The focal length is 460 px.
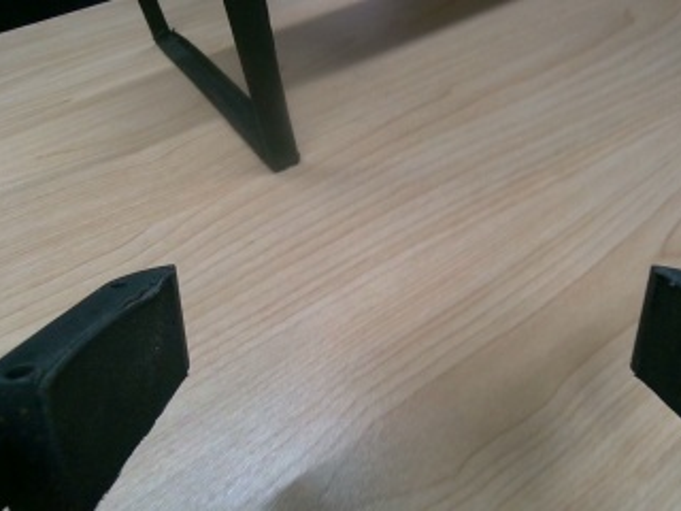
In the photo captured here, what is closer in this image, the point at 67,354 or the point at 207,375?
the point at 67,354

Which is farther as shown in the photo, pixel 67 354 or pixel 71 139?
pixel 71 139

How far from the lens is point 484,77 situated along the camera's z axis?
285 millimetres

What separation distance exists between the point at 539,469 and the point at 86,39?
49.1 centimetres

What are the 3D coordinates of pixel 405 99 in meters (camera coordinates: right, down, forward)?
(0.040, -0.096, 0.282)

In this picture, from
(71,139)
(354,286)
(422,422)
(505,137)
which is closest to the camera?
(422,422)

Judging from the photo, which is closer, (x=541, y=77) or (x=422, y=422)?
(x=422, y=422)

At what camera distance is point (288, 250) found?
20.7 cm

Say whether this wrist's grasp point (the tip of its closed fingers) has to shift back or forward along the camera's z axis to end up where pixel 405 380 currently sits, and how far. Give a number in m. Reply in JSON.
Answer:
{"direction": "forward", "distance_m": 0.043}

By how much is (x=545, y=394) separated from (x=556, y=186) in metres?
0.106

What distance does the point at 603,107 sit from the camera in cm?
24.5

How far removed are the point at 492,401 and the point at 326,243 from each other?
0.317 ft

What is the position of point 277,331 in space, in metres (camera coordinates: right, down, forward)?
(-0.024, 0.029, 0.178)

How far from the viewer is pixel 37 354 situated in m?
0.064

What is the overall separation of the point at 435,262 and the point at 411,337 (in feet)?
0.120

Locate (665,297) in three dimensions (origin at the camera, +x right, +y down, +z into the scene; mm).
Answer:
(61, 8, 84)

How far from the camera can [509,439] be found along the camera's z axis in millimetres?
137

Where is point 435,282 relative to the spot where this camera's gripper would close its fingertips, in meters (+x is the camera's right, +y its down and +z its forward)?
(0.023, 0.003, 0.069)

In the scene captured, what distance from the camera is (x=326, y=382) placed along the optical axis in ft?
0.525

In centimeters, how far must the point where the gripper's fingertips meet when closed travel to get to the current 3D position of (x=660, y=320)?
5.4

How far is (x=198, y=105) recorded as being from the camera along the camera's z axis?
0.313 m

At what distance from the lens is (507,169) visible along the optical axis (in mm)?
222

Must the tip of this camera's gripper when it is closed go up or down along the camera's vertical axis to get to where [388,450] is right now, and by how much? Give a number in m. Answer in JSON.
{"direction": "down", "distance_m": 0.052}

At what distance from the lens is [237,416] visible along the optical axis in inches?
6.18

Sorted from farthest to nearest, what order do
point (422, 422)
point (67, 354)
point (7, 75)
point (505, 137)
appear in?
point (7, 75) > point (505, 137) > point (422, 422) > point (67, 354)

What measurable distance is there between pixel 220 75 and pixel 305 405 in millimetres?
230

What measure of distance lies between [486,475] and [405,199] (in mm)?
126
